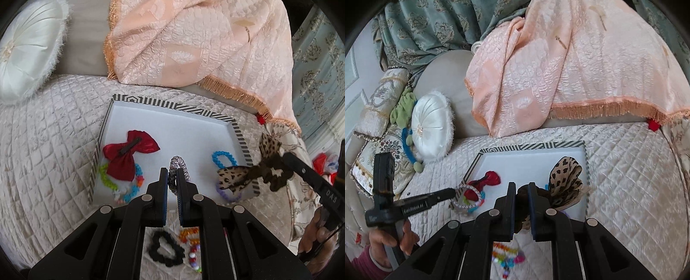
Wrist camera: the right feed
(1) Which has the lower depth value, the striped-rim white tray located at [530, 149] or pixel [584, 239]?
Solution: pixel [584, 239]
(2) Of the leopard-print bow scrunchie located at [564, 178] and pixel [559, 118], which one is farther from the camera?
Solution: pixel [559, 118]
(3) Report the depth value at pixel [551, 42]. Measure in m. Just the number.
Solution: 0.283
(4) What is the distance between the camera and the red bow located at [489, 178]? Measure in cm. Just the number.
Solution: 35.5
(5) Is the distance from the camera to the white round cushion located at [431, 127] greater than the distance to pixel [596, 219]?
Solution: yes
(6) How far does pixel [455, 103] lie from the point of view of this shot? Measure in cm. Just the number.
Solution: 57.4
